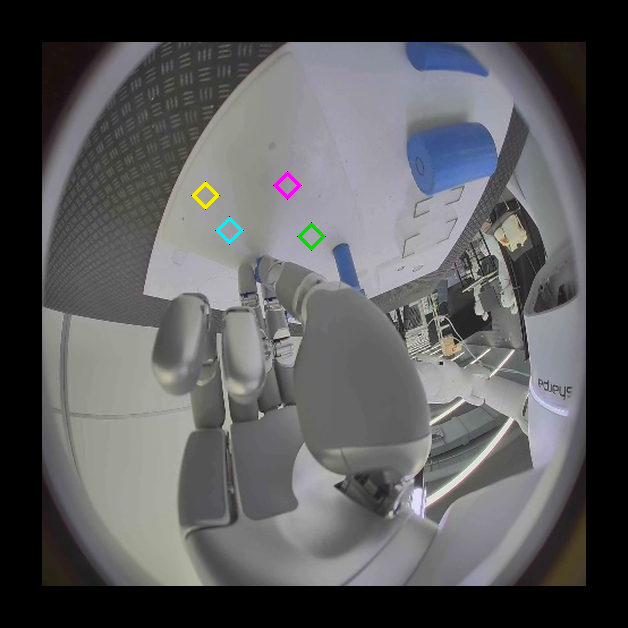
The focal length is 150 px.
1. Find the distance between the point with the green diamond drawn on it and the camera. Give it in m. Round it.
0.13 m
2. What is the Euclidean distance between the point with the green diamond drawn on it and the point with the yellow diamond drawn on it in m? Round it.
0.09 m
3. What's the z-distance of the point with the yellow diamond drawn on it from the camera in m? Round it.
0.07 m
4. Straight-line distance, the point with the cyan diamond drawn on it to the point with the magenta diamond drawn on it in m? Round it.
0.05 m
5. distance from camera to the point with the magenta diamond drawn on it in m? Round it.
0.08 m
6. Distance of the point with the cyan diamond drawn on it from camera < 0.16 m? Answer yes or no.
yes
